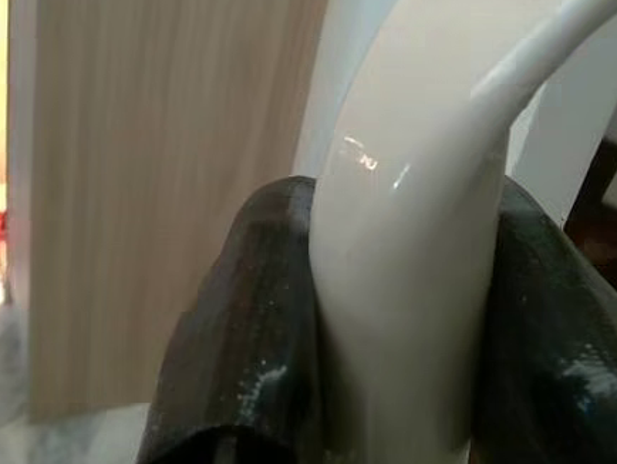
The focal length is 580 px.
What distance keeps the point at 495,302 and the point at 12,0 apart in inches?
45.78

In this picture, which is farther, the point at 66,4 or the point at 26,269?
the point at 26,269

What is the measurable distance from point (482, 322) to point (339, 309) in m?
0.016

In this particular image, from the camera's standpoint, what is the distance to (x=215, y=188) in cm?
99.2

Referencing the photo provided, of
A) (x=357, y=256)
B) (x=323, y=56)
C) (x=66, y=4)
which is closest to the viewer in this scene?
(x=357, y=256)

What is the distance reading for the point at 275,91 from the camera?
3.111 feet

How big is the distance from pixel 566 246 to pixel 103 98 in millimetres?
851

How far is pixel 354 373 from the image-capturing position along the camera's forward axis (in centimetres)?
6.5

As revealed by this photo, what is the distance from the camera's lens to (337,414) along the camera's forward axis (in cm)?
6.9

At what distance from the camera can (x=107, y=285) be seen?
3.231 ft

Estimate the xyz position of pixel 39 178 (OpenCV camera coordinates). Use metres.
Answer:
(-0.403, -0.080, 0.843)

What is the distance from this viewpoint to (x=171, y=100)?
0.872m

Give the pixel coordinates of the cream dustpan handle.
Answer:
[430, 214]

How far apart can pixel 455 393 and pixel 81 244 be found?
3.079ft

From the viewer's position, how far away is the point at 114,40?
0.793 m

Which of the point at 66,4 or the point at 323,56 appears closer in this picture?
the point at 66,4

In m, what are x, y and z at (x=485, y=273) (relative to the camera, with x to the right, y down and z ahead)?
(0.019, 0.004, 0.062)

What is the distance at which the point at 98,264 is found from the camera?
956 millimetres
